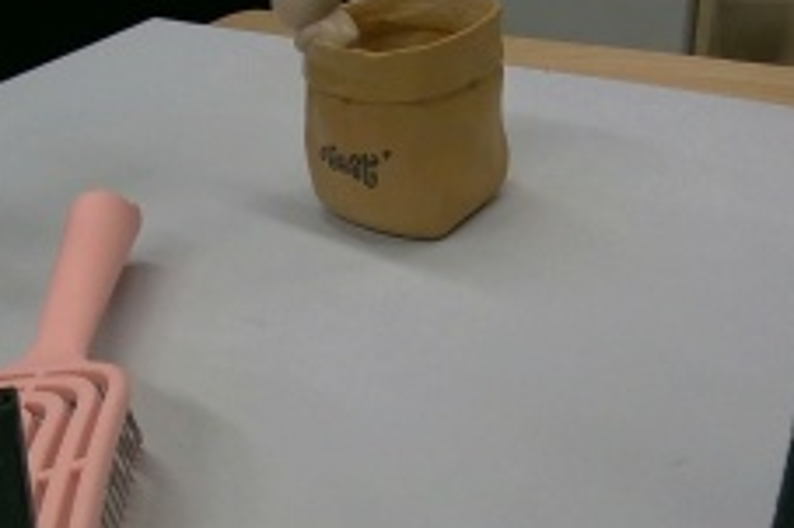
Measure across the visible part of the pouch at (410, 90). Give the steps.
Real span ≈ 7.5 cm
Opposite edges: (306, 95), (502, 86)
Apparent span = √((502 − 306)² + (95 − 86)²) = 196 px
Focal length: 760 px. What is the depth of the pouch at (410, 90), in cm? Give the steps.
Depth = focal length × real span / apparent span = 760 × 7.5 / 196 = 29.1 cm
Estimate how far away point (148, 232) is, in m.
0.358
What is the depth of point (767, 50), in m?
1.530
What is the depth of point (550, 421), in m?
0.220
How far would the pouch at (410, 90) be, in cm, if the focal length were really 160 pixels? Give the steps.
Depth = focal length × real span / apparent span = 160 × 7.5 / 196 = 6.1 cm
